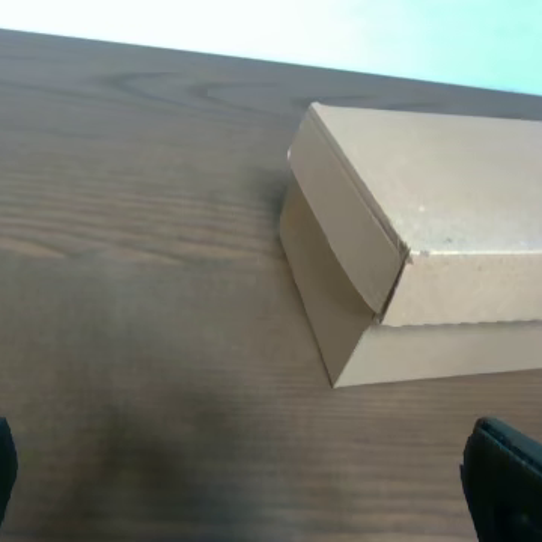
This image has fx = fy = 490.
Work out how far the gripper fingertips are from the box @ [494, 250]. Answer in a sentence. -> The box is 160 mm away.
